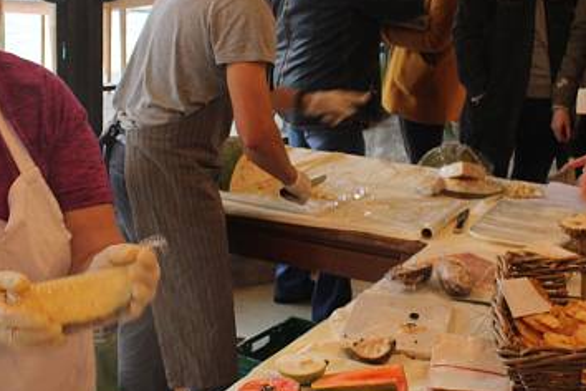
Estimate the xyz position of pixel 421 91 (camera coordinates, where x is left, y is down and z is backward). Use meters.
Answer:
(-0.54, -0.44, -4.54)

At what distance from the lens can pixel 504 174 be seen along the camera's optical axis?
4.39 metres

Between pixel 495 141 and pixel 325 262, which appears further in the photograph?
pixel 495 141

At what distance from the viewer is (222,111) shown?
9.41ft

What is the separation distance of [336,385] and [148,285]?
1.43 feet

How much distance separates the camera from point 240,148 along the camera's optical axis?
3.15 metres

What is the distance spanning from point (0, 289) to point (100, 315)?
0.15m

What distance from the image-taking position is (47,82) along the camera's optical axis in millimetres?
1783

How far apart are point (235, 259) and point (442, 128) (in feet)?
3.62

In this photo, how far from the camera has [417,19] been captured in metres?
4.20

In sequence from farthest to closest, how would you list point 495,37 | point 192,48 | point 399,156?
point 399,156 → point 495,37 → point 192,48

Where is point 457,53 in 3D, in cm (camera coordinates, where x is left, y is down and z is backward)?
(-63, -55, -415)

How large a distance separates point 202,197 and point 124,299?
4.43 feet

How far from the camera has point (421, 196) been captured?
3204mm

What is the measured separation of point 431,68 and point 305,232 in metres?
1.75

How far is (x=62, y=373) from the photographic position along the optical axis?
5.69 feet

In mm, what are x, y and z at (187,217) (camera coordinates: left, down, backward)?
(281, 59, -2843)

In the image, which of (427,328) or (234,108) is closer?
(427,328)

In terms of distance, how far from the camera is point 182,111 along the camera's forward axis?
2821mm

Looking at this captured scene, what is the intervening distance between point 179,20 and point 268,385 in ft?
4.19

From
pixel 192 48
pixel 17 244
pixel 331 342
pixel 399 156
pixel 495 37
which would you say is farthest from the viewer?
pixel 399 156

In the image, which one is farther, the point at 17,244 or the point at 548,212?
the point at 548,212

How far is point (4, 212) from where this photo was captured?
65.3 inches
